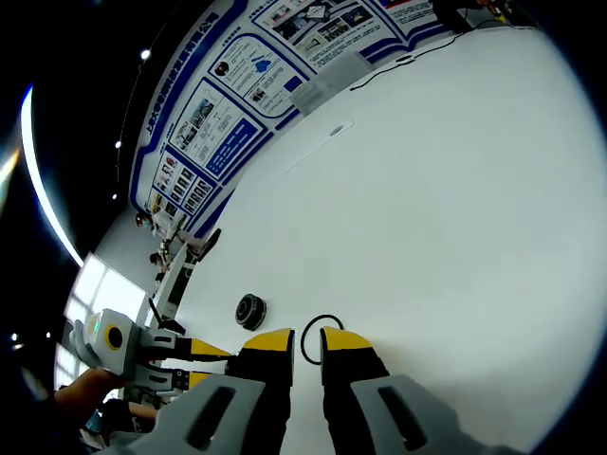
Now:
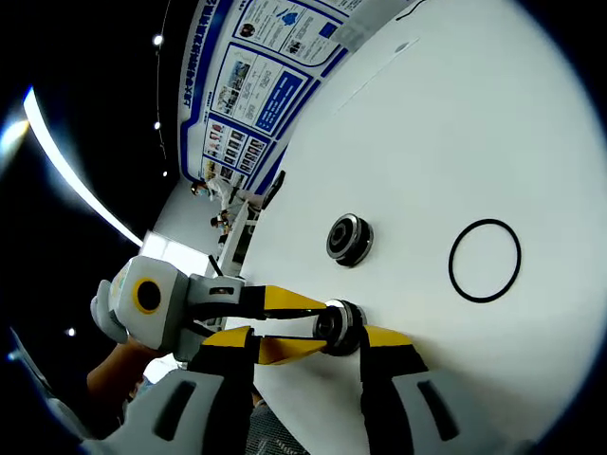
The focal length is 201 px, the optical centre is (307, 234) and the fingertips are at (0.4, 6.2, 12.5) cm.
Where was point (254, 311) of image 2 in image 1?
[185, 354]
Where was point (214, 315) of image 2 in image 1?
[157, 356]
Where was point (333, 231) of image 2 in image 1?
[239, 305]
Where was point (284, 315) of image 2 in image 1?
[204, 358]
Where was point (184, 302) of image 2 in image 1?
[137, 344]
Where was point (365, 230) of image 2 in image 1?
[260, 306]
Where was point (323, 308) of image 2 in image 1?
[229, 356]
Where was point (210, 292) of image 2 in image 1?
[154, 339]
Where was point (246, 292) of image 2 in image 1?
[179, 341]
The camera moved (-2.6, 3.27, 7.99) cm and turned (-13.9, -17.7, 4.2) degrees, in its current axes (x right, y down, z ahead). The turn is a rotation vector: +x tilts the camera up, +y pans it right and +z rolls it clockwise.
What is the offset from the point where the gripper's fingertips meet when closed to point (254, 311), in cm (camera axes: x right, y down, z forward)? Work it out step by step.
Match in image 1: (185, 354)
Lens distortion: too large to triangulate
Depth by eye: about 13.9 cm
Right of the camera: about -3.9 cm
Down from the camera: about 5.8 cm
Offset = (right, down, depth) - fingertips = (-3.9, 5.8, 13.9) - (0.4, 6.2, 12.5) = (-4.3, -0.4, 1.4) cm
Between the fingers? maybe
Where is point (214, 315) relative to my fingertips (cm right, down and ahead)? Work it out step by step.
Match in image 1: (157, 356)
Lens distortion: too large to triangulate
Depth by eye: about 15.0 cm
Right of the camera: about -8.0 cm
Down from the camera: about 7.0 cm
Offset = (right, down, depth) - fingertips = (-8.0, 7.0, 15.0) - (0.4, 6.2, 12.5) = (-8.4, 0.8, 2.5) cm
Between the fingers? no
